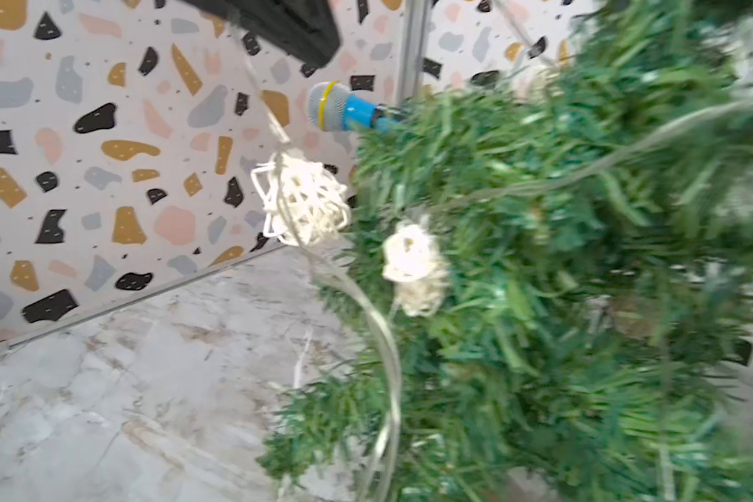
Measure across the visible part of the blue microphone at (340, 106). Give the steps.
True span ≈ 8.3 cm
Opposite edges: (307, 106), (383, 106)
Span in pixels = 383 - 307 = 76 px
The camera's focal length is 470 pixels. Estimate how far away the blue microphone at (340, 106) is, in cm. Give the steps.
Depth = focal length × true span / span in pixels = 470 × 8.3 / 76 = 51.3 cm
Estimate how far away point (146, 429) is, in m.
0.42
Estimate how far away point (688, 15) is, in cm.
14.6
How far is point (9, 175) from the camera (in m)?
0.50
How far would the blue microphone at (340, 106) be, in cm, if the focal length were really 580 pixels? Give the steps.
Depth = focal length × true span / span in pixels = 580 × 8.3 / 76 = 63.3 cm
